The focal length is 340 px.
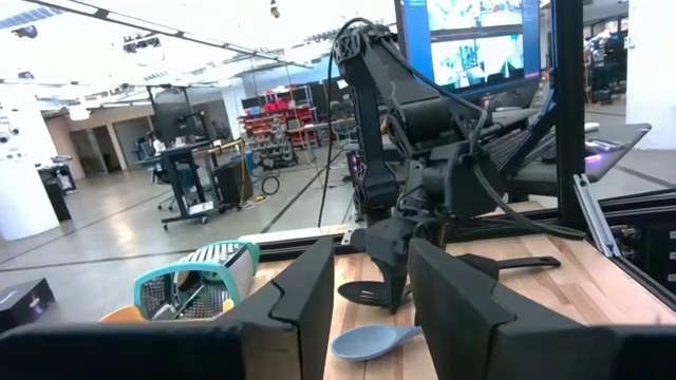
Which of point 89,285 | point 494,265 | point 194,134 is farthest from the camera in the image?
point 194,134

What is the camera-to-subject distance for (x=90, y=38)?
4.766 metres

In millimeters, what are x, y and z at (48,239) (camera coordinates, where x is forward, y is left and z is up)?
(4565, 3947, -617)

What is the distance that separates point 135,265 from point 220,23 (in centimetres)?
344.6

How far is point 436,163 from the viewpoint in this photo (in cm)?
37.6

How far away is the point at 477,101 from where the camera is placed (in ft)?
3.569

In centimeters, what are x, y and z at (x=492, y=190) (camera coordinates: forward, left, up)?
(33.8, -15.0, 0.3)

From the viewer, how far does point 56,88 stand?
496.6 centimetres

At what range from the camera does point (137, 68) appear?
5047 mm

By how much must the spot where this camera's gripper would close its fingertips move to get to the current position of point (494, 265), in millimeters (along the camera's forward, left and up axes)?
(278, -165, -63)

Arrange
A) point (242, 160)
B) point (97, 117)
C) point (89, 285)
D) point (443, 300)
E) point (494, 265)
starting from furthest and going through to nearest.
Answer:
point (97, 117)
point (242, 160)
point (89, 285)
point (494, 265)
point (443, 300)

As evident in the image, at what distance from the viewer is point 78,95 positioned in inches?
199.78

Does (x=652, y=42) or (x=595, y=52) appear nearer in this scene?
(x=652, y=42)

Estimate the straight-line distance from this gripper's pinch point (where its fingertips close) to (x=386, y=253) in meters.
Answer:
0.288

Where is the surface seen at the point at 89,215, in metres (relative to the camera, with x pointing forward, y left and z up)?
(5.046, 3.745, -0.336)

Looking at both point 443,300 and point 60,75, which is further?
point 60,75

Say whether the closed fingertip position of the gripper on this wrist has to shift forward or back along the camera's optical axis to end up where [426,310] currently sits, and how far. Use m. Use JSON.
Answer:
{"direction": "back", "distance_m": 0.019}

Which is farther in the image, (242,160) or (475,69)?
(242,160)

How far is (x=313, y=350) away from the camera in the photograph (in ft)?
0.236

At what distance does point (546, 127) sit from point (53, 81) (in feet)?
20.309

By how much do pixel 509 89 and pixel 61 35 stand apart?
5881mm

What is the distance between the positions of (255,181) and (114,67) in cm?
260.6

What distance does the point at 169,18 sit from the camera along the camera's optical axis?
423.0 centimetres

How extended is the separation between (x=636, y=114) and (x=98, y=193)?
719.2 cm

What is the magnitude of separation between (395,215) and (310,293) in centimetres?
36.3

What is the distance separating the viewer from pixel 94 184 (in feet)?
18.747

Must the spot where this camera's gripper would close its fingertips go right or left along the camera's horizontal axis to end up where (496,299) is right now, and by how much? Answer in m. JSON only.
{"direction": "right", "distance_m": 0.021}
